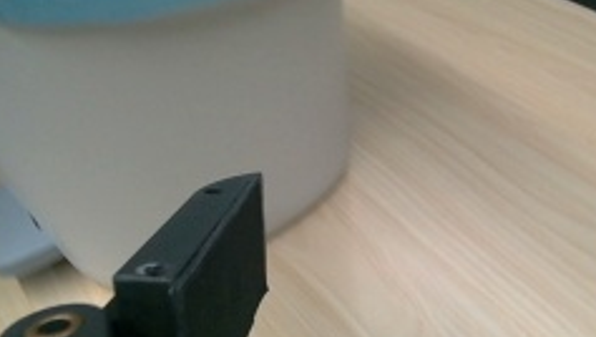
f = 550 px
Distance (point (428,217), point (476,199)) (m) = 0.033
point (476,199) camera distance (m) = 0.319
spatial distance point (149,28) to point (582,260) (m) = 0.240
